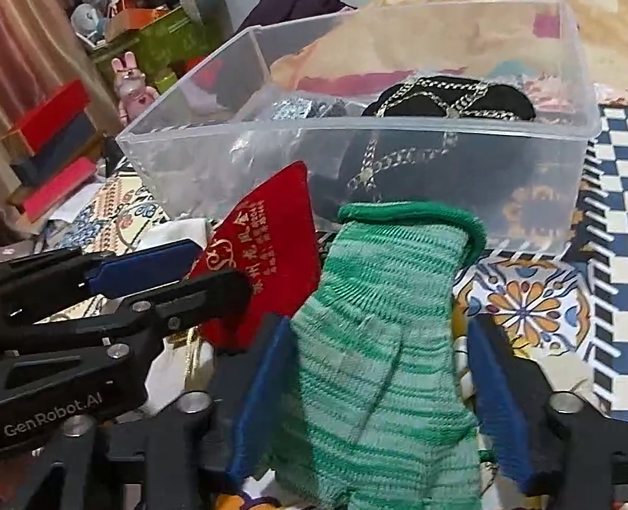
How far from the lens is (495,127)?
12.6 cm

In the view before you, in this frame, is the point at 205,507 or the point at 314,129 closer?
the point at 205,507

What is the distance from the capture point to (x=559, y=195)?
138mm

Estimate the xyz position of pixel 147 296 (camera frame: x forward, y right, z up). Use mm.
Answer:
(141, -61, -16)

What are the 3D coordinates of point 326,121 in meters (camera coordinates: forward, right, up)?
(0.161, 0.004, 0.054)

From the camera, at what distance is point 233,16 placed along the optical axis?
1.660 meters

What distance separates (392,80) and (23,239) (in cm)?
96.4

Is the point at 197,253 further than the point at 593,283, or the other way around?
the point at 197,253

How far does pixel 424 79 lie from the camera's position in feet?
0.816

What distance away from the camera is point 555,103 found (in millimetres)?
234

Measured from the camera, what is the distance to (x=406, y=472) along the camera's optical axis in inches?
4.11

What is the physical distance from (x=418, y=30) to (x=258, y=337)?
24.8cm

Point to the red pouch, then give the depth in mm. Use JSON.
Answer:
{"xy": [269, 262], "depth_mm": 166}

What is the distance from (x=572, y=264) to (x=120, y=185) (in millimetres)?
377

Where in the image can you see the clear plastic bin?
(255, 143)

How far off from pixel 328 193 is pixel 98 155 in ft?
3.907

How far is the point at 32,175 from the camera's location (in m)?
0.969

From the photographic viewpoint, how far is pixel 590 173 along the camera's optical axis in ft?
0.622

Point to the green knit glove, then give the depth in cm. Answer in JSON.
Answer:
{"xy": [382, 369], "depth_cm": 11.7}

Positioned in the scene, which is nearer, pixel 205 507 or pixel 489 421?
pixel 205 507
